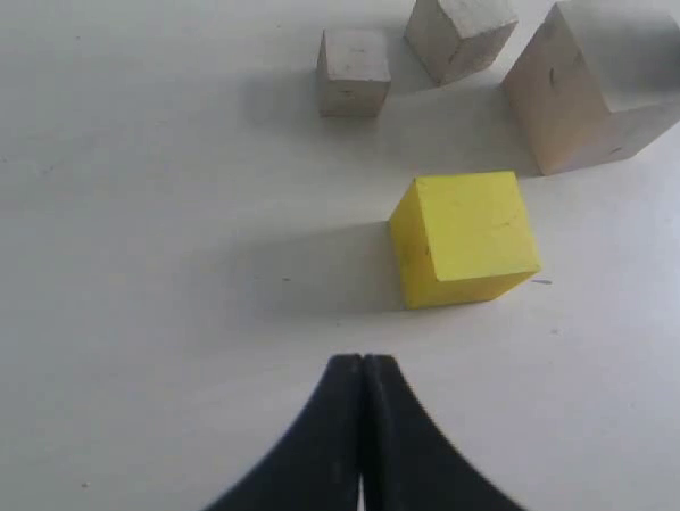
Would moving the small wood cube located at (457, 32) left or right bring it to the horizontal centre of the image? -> Left.
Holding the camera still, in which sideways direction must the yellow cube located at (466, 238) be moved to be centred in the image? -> Left.
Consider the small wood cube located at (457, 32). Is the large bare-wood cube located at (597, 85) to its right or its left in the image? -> Right.
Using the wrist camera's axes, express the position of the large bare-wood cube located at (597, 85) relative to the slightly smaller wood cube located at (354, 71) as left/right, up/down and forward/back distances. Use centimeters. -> Right 14.0 cm, down 1.6 cm, back 2.2 cm.
